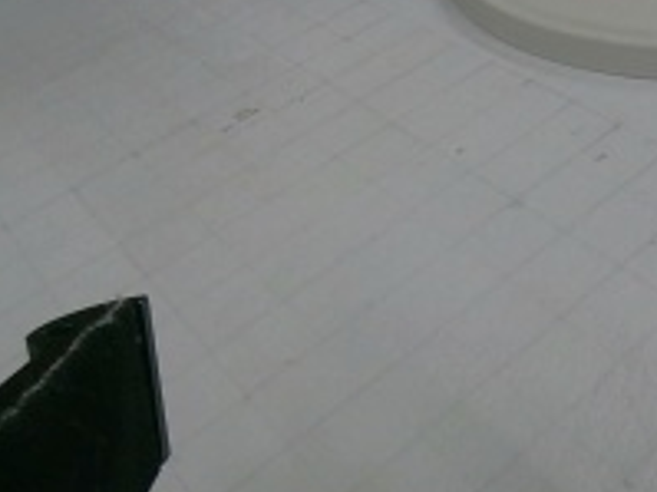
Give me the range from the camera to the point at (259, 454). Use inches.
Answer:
It's roughly 6.6 inches from the lens.
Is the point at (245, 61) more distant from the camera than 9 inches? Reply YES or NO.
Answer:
YES
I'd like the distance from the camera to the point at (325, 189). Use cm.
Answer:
About 22.9 centimeters from the camera.
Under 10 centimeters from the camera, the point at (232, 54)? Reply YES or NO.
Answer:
NO
